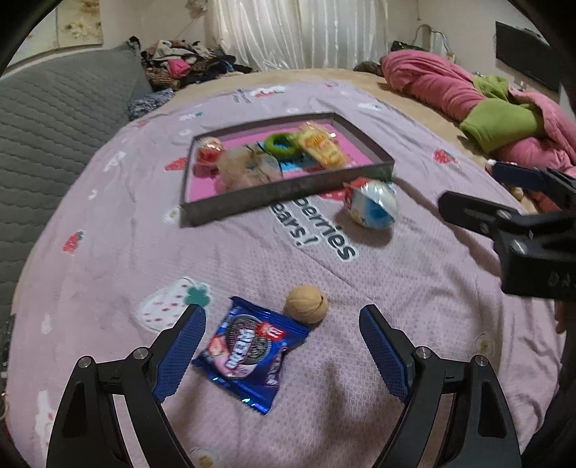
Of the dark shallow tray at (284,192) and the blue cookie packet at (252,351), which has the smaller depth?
the blue cookie packet
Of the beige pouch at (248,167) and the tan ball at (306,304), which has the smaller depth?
the tan ball
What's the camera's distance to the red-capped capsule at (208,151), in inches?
approx. 12.3in
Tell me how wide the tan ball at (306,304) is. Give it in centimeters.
approx. 3.4cm
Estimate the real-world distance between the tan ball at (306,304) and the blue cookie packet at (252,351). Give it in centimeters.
approx. 5.3cm
